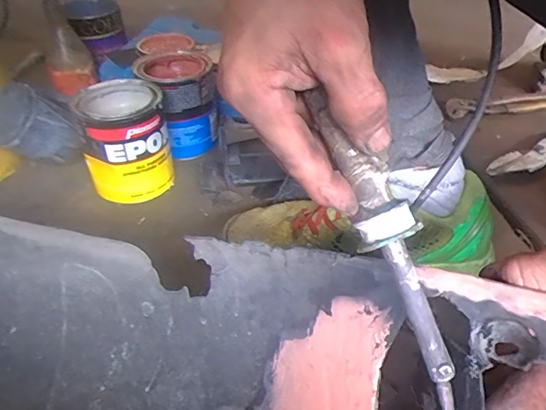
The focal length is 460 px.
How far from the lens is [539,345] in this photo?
21.4 cm

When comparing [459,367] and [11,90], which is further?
[11,90]

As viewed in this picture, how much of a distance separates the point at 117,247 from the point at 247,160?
27.4 centimetres

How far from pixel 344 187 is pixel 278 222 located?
259 mm

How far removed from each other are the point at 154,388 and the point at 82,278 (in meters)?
0.110

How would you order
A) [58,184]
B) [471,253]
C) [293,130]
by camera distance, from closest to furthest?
[293,130], [471,253], [58,184]

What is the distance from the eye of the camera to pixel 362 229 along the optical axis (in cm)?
23.3

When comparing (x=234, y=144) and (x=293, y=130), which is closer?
(x=293, y=130)

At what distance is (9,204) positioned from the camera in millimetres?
567

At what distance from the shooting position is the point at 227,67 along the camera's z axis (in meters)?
0.202

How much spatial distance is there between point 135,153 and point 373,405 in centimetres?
38.7

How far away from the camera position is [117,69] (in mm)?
710

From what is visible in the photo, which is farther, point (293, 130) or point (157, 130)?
point (157, 130)

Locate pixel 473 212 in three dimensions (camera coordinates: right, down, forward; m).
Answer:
(0.180, 0.007, 0.417)

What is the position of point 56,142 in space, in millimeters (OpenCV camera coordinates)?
(-266, -77, 570)

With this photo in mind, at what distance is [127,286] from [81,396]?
94 mm

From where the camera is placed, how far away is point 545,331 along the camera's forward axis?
213 mm

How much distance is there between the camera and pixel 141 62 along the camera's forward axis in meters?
0.611

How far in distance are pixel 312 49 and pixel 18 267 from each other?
343 millimetres

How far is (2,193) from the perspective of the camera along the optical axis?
22.75 inches

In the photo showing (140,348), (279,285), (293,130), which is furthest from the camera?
(140,348)

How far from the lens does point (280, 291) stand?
304 mm

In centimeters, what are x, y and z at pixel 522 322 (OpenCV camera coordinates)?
(11.9, 5.6, 22.1)
